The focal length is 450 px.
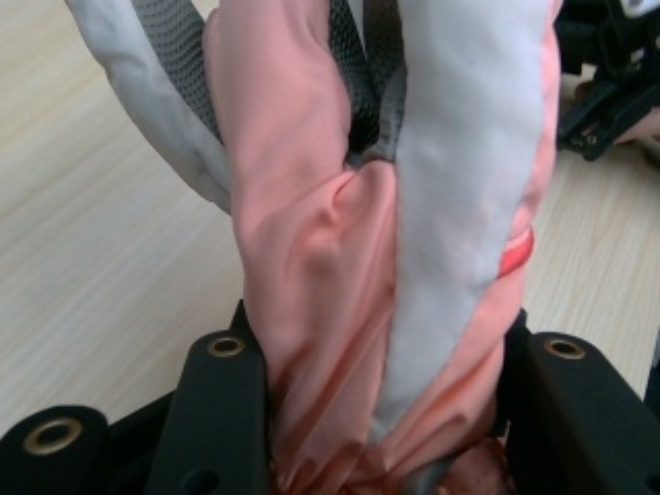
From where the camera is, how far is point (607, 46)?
11.35 inches

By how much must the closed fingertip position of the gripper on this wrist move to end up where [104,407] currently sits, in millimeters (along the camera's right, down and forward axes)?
(-114, 67, 93)

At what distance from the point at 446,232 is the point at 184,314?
0.640ft

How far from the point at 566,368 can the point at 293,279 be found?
0.04 metres

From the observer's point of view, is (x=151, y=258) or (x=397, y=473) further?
(x=151, y=258)

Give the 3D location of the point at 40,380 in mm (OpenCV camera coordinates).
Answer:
(-134, 61, 204)

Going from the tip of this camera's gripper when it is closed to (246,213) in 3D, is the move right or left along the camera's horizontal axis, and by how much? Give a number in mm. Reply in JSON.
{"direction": "left", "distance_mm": 23}

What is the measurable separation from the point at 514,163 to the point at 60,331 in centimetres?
22.3

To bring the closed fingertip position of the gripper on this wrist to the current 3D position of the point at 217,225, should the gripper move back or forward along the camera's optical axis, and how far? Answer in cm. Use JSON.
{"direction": "forward", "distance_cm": 14.2}

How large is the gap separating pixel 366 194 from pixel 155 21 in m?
0.05

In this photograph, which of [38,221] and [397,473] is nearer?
[397,473]

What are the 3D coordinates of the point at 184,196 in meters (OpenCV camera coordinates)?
(-0.084, -0.029, 0.257)

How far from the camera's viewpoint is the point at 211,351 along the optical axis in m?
0.07

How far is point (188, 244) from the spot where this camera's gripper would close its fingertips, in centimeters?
16.0

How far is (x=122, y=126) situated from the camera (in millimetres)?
263

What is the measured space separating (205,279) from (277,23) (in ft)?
0.61

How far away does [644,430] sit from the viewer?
56 millimetres

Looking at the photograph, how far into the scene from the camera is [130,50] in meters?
0.08

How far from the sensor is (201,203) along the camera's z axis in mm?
258

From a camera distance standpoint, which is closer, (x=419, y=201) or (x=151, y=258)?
(x=419, y=201)

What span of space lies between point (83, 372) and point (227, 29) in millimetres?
193

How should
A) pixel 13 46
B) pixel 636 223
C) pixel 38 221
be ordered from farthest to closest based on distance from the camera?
pixel 636 223 > pixel 13 46 > pixel 38 221

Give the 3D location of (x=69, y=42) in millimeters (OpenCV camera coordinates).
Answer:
(-161, -127, 274)

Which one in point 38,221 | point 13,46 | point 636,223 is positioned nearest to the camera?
point 38,221

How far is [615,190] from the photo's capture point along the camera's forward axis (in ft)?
1.17

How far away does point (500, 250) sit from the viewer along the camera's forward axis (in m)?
0.07

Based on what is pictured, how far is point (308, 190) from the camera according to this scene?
73 millimetres
